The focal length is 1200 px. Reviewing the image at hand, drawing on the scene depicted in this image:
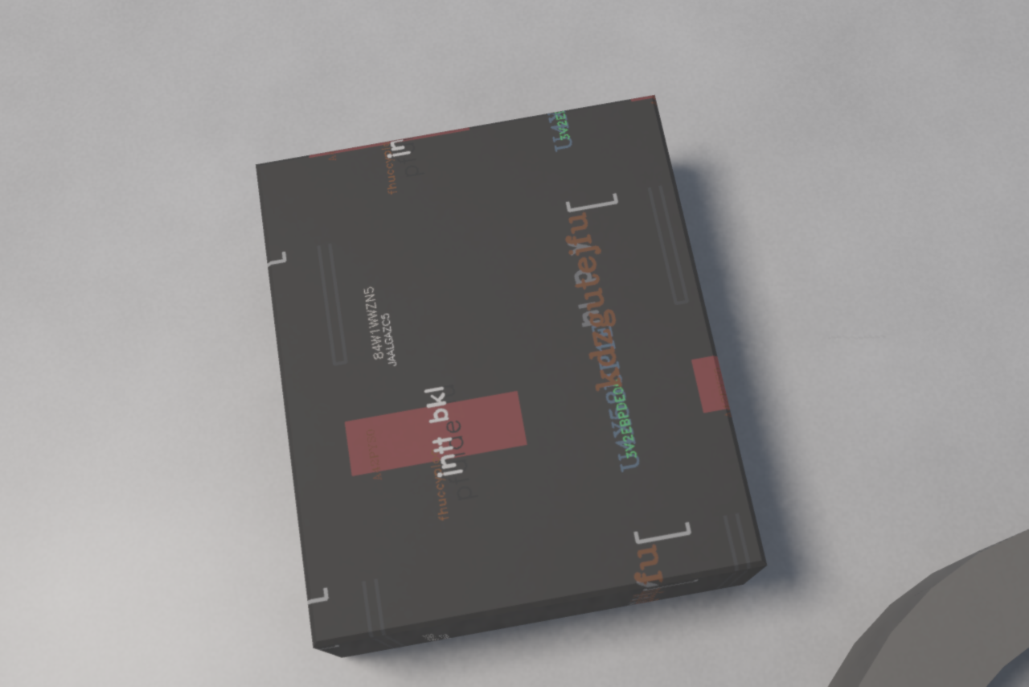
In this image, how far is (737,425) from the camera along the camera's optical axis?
215mm

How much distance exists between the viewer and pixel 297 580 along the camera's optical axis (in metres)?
0.209

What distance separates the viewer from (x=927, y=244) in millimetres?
224

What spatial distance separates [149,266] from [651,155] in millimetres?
98

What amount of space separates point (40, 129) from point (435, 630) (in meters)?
0.130

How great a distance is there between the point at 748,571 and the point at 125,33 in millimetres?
162

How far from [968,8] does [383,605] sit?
163mm

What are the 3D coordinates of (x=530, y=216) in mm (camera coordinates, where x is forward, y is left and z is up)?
(200, -3, 21)

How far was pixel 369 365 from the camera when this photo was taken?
0.193m

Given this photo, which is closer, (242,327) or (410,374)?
(410,374)

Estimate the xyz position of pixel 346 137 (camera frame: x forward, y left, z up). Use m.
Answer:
(0.235, 0.033, 0.040)

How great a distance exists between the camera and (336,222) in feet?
0.658

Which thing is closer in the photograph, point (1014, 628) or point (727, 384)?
point (1014, 628)

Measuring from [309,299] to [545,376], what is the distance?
0.133 feet

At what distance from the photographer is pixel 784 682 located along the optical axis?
0.660ft

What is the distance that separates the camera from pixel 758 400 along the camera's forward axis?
0.709 feet

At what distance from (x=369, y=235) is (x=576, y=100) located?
0.194 feet

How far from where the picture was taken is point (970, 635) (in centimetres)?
17.9

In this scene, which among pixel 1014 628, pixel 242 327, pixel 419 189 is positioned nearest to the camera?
pixel 1014 628

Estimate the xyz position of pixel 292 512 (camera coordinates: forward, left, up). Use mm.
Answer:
(213, 39, -30)

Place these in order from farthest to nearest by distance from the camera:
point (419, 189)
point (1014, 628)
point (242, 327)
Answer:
point (242, 327)
point (419, 189)
point (1014, 628)

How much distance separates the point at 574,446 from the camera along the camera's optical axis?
18.7 centimetres
